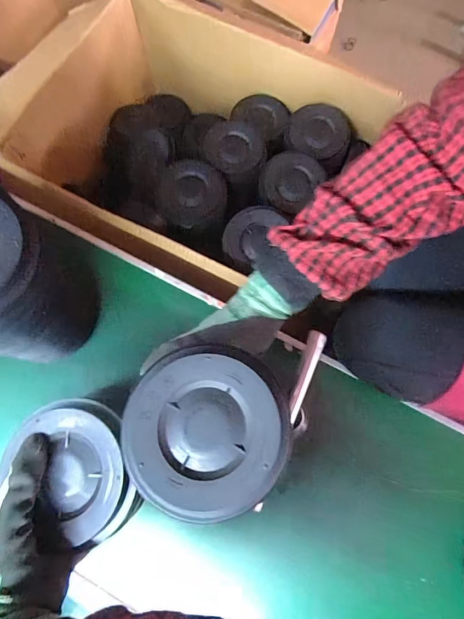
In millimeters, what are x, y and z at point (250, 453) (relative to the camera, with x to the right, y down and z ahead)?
(13, 105, 263)

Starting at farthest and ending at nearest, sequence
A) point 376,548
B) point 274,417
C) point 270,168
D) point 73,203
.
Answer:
point 270,168, point 73,203, point 376,548, point 274,417

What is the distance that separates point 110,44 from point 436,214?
0.797 m

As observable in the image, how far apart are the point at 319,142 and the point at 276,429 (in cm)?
59.2

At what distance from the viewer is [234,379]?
0.907 feet

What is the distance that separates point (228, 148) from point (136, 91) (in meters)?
0.424

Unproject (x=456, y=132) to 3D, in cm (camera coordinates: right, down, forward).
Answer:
(17.4, -13.8, 27.6)

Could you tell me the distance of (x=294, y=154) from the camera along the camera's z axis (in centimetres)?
65.4

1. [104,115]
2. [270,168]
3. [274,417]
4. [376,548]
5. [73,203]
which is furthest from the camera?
[104,115]

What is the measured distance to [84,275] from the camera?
50.3 cm

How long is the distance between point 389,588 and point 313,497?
12.1cm

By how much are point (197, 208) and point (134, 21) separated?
45.7 cm

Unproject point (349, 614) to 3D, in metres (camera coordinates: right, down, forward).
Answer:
(0.131, 0.339, 0.404)

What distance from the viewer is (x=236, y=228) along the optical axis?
0.592 meters

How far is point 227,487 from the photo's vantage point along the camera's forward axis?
0.256 meters

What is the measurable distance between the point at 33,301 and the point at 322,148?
0.560m

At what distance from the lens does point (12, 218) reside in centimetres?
29.5

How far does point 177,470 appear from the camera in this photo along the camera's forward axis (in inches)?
10.25

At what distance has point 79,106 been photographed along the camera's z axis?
91.1 centimetres

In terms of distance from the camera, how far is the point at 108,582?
0.402 metres

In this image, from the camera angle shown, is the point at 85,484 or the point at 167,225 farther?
the point at 167,225

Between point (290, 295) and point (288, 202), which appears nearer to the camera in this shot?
point (290, 295)

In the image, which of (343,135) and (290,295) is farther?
(343,135)
